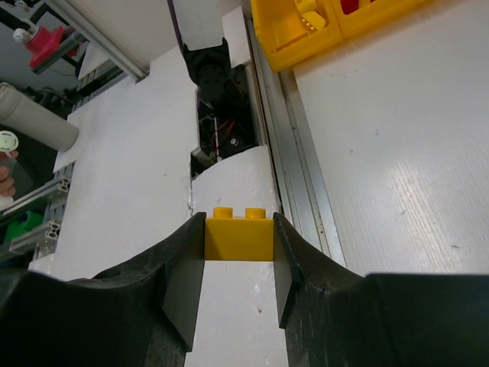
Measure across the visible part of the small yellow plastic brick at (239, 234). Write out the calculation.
Actual size: about 1.9 cm
Endpoints: (239, 218), (239, 260)
Size in the image = 260 - 218 = 42 px
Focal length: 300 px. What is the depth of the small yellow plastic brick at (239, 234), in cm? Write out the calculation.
Depth = focal length * actual size / size in the image = 300 * 1.9 / 42 = 13.6 cm
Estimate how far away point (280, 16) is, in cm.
58.2
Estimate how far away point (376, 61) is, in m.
0.44
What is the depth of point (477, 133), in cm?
33.0
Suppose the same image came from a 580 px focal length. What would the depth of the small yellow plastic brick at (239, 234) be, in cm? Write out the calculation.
Depth = focal length * actual size / size in the image = 580 * 1.9 / 42 = 26.2 cm
